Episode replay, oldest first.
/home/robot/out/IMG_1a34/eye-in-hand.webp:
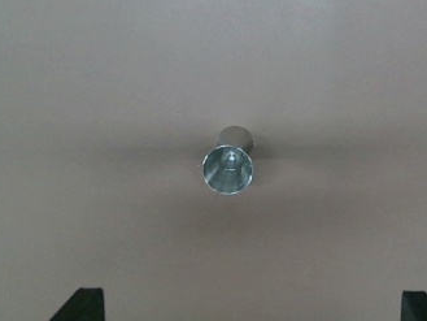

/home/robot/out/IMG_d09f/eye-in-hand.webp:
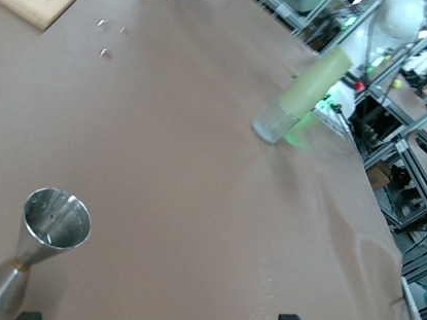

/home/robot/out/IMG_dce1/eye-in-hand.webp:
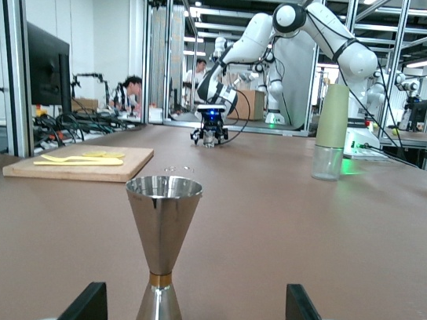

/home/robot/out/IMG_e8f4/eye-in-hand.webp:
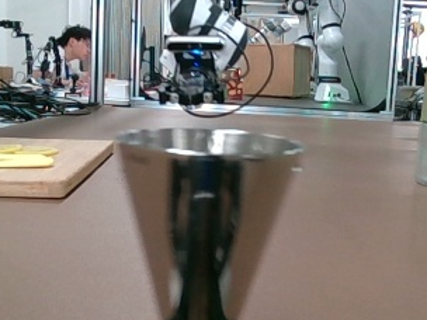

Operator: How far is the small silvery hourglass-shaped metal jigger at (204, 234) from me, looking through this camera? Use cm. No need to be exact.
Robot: Along the camera's viewing axis, the small silvery hourglass-shaped metal jigger at (204, 234) is 12 cm out.
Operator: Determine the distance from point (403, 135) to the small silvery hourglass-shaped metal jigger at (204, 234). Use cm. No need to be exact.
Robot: Going straight from point (403, 135) to the small silvery hourglass-shaped metal jigger at (204, 234) covers 134 cm.
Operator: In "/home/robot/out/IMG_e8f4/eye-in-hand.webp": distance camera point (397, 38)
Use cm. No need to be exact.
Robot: Looking through the camera, point (397, 38) is about 240 cm away.
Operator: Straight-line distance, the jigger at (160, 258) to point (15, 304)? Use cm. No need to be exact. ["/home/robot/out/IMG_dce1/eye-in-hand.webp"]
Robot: The jigger at (160, 258) and point (15, 304) sit about 14 cm from each other.
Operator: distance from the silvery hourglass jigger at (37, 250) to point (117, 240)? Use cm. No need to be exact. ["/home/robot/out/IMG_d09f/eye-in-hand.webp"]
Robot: The distance of the silvery hourglass jigger at (37, 250) from point (117, 240) is about 18 cm.
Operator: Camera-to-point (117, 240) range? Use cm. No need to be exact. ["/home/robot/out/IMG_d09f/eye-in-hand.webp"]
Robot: Looking through the camera, point (117, 240) is about 43 cm away.
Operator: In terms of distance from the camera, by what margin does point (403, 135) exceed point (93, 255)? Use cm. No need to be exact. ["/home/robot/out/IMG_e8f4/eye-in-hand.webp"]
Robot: The depth gap between point (93, 255) and the farther point (403, 135) is 98 cm.
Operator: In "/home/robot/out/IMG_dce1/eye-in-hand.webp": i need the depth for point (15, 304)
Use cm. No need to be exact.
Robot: From where the picture was taken, point (15, 304) is about 23 cm away.
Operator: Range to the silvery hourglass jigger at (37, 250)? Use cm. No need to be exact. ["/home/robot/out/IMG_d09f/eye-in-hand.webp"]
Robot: Relative to the camera, the silvery hourglass jigger at (37, 250) sits at a depth of 25 cm.
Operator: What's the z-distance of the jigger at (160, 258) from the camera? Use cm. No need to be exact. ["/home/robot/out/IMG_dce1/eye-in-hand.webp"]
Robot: The camera's distance to the jigger at (160, 258) comes out to 19 cm.
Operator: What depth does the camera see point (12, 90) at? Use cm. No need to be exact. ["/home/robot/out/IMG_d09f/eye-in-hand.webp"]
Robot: The z-distance from the camera to point (12, 90) is 47 cm.
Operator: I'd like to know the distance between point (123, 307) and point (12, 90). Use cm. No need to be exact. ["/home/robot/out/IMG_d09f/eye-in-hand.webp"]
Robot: The Euclidean distance from point (123, 307) to point (12, 90) measures 29 cm.
